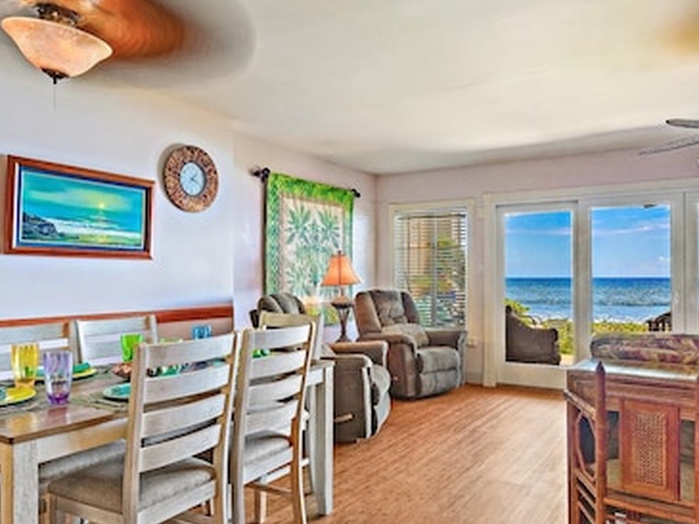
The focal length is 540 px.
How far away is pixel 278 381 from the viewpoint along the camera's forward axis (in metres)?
2.34

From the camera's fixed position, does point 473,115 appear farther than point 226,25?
Yes

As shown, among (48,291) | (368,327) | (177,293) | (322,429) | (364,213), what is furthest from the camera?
(364,213)

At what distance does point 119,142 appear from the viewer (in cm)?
367

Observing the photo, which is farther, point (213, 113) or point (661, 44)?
point (213, 113)

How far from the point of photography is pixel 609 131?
4691 mm

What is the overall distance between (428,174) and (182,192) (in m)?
3.36

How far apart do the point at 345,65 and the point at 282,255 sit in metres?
2.44

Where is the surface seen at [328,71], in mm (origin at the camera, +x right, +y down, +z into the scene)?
(-127, -1183, 3378)

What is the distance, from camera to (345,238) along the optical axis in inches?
247

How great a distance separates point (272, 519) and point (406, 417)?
2101mm

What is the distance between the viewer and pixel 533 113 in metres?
4.21

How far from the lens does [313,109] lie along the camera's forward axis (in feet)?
13.6

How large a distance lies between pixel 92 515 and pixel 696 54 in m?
3.69

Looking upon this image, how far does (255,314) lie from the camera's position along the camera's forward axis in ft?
15.3

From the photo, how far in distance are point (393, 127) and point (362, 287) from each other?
2.61m

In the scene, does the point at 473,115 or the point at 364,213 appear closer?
the point at 473,115

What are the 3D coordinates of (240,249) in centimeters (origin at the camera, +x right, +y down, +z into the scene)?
(-98, -11, 494)

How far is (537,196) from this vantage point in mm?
5837

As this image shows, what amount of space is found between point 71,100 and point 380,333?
330cm

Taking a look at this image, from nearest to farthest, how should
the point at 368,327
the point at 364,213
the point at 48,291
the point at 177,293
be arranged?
1. the point at 48,291
2. the point at 177,293
3. the point at 368,327
4. the point at 364,213

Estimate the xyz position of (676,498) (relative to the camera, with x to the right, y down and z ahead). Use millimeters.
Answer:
(1056, 762, 1715)

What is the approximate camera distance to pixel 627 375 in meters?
2.01
